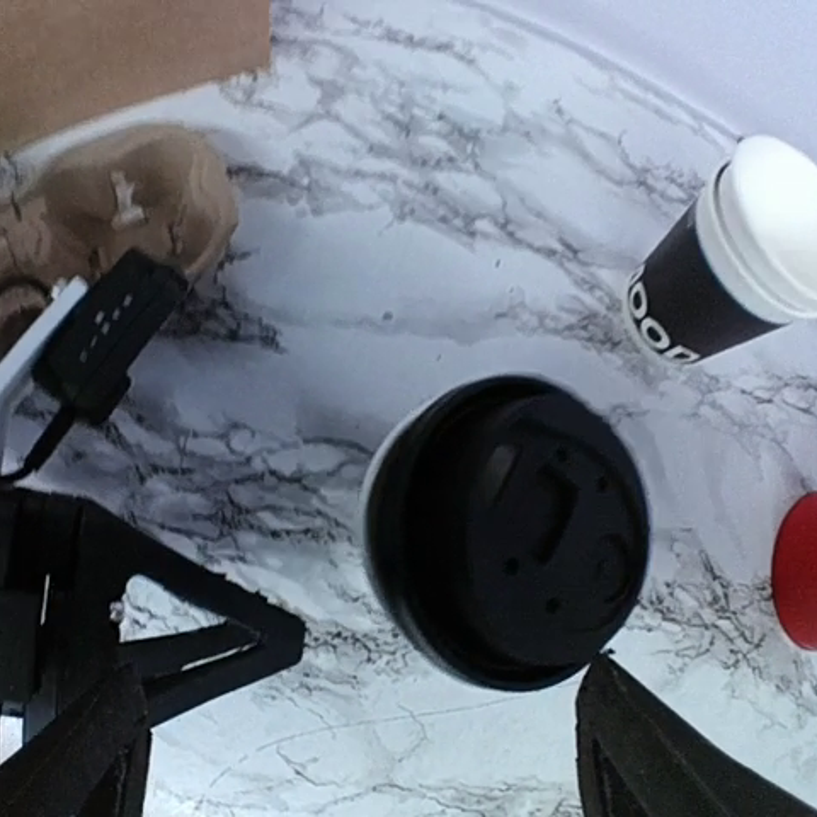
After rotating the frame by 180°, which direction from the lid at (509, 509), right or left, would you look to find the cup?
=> Left.
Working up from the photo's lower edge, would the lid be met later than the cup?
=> No.
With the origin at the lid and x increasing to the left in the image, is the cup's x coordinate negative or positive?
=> Negative.
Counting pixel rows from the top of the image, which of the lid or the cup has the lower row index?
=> The cup.
